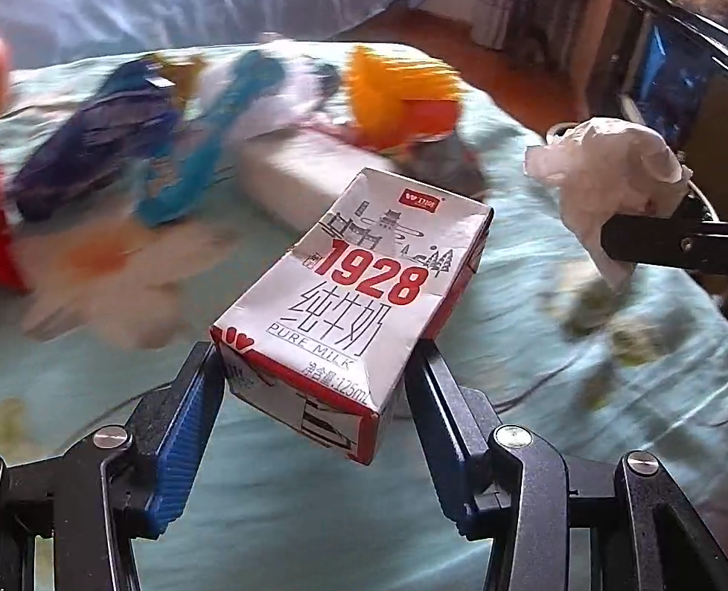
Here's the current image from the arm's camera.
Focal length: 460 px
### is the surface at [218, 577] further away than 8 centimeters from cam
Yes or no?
Yes.

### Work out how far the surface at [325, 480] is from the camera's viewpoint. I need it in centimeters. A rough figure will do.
Around 14 centimeters.

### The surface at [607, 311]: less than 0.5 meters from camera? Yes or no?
Yes.

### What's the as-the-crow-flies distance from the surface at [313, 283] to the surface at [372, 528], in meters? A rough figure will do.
Around 0.08 meters.

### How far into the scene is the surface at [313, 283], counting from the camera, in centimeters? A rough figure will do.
Around 12 centimeters.

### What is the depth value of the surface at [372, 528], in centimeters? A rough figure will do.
Around 13 centimeters.

